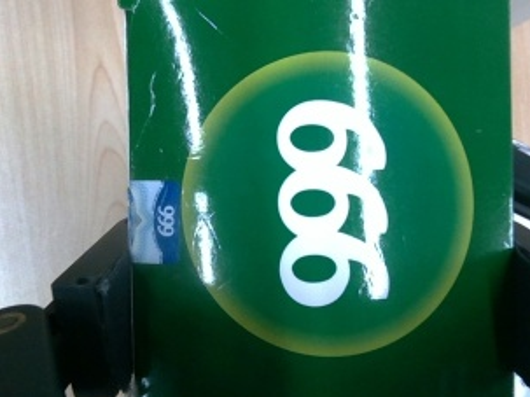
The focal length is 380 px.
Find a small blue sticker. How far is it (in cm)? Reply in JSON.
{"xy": [153, 195], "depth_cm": 7.5}
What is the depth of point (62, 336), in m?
0.067
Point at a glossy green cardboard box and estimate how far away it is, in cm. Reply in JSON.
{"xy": [320, 109], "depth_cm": 7.4}
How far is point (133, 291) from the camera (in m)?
0.076
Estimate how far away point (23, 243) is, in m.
0.202
